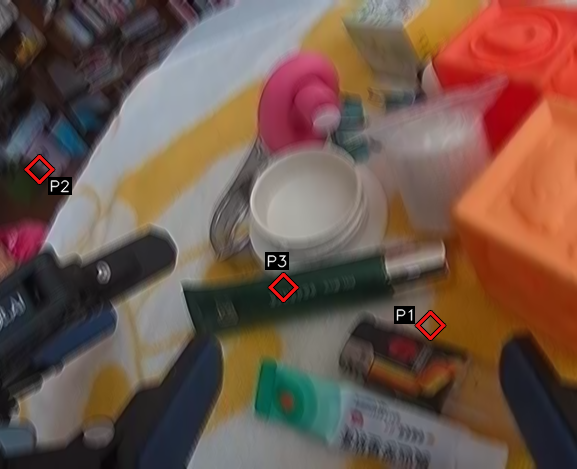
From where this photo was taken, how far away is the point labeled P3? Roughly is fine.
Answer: Roughly 18 centimeters from the viewpoint.
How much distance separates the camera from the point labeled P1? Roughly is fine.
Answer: About 16 centimeters.
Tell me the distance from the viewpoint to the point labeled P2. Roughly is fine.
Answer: Estimated at 282 centimeters.
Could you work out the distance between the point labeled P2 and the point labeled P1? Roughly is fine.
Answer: Straight line: 328 centimeters.
